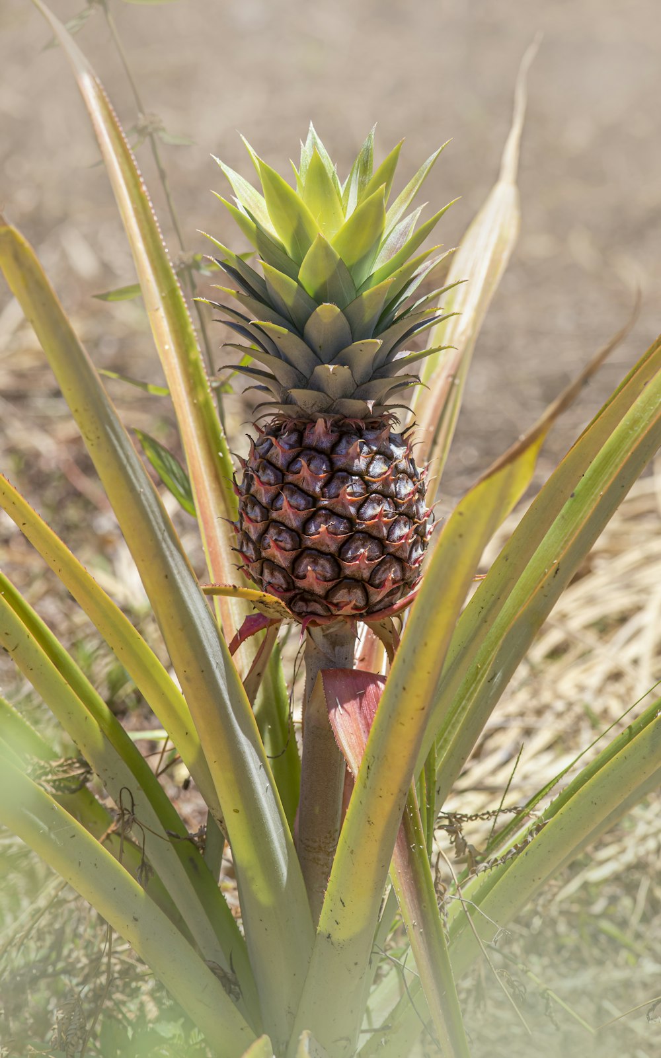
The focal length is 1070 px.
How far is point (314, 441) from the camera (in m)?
0.554
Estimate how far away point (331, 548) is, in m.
0.548
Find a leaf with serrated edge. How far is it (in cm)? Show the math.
Location: (401, 747)
Opposite edges: (312, 1031), (528, 438)
Size in pixels = sqrt((528 - 312)**2 + (1031 - 438)**2) = 631 px
Actual size ~ 25.8 cm
Depth = focal length * actual size / size in pixels = 1070 * 25.8 / 631 = 43.7 cm
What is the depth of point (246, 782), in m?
0.498
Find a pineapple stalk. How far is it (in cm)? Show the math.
Location: (322, 763)
Opposite edges: (315, 924), (328, 625)
Size in pixels = sqrt((328 - 315)**2 + (924 - 625)**2) = 299 px
Actual size ~ 16.4 cm
Depth = focal length * actual size / size in pixels = 1070 * 16.4 / 299 = 58.7 cm
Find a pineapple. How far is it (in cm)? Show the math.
Location: (330, 380)
Opposite edges: (313, 130), (334, 617)
Size in pixels = sqrt((334 - 313)**2 + (617 - 130)**2) = 487 px
Actual size ~ 25.4 cm
Depth = focal length * actual size / size in pixels = 1070 * 25.4 / 487 = 55.8 cm
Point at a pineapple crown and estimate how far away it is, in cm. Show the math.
Location: (330, 283)
Opposite edges: (311, 125), (328, 415)
Size in pixels = sqrt((328 - 311)**2 + (415 - 125)**2) = 290 px
Actual size ~ 15.2 cm
Depth = focal length * actual size / size in pixels = 1070 * 15.2 / 290 = 56.1 cm
